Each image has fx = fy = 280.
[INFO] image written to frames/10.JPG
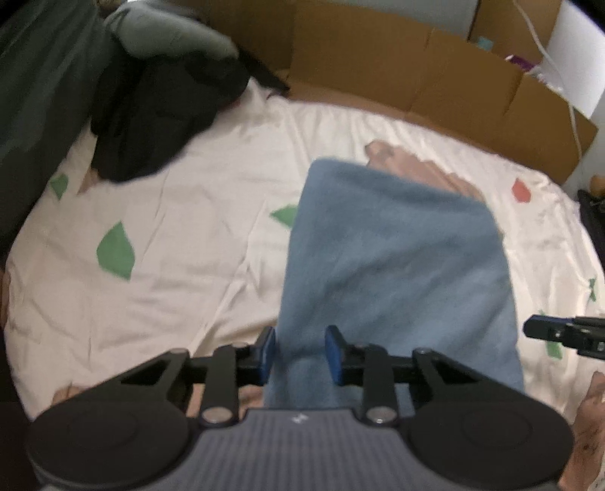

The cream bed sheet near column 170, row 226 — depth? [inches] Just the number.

11.0

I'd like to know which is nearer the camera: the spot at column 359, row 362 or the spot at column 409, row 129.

spot at column 359, row 362

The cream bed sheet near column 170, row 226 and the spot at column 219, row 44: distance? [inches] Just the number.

13.9

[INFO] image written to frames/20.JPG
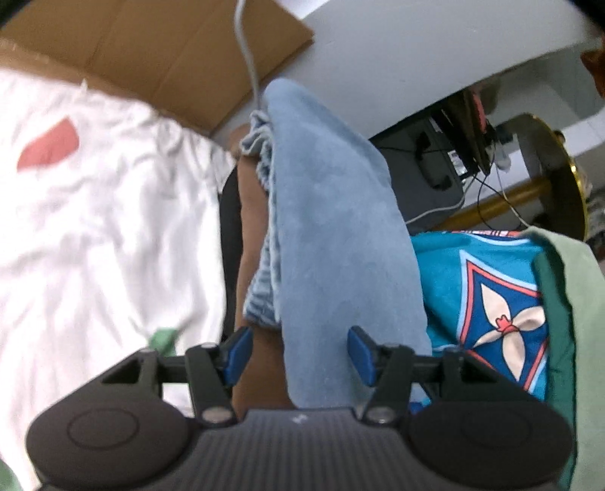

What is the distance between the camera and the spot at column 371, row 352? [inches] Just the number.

4.2

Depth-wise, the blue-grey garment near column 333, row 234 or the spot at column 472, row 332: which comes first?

blue-grey garment near column 333, row 234

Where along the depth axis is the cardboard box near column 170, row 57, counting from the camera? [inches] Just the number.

9.8

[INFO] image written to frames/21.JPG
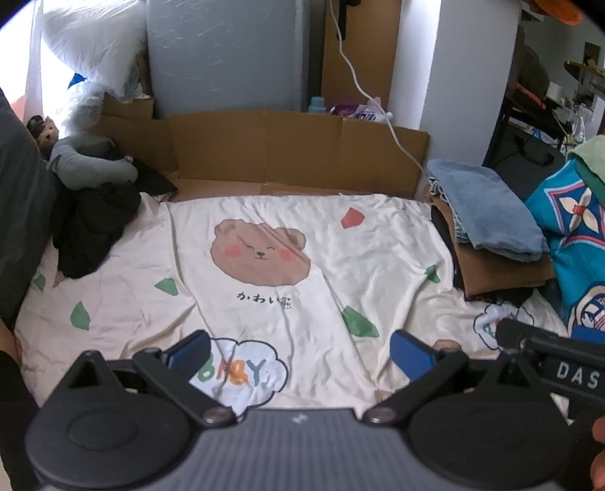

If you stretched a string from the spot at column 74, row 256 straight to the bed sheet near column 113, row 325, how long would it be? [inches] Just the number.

9.5

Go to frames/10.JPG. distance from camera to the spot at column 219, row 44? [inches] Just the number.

14.0

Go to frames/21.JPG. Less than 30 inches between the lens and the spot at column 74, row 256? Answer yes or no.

Yes.

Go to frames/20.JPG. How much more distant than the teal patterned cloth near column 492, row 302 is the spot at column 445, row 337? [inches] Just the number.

1.8

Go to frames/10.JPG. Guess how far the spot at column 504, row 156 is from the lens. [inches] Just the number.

18.9

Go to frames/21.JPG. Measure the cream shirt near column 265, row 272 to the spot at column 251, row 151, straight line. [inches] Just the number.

16.2

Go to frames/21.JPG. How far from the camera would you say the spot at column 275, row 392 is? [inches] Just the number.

15.2

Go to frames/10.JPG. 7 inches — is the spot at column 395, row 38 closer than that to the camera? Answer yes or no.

No.

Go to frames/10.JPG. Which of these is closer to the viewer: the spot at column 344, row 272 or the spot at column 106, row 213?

spot at column 344, row 272

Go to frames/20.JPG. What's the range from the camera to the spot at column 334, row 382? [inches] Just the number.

6.1

